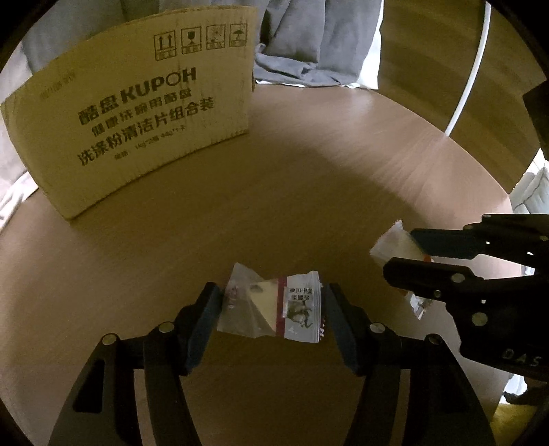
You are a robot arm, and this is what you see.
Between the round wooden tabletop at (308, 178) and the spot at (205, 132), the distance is 113 mm.
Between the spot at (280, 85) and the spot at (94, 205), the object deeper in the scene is the spot at (280, 85).
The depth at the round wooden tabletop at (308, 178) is 188 mm.
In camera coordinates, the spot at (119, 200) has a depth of 159 mm.
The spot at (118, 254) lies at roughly 129 mm from the camera.
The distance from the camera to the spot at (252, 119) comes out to 251 mm.
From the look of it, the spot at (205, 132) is 187 mm from the camera.
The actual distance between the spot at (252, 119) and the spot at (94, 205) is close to 216 mm.
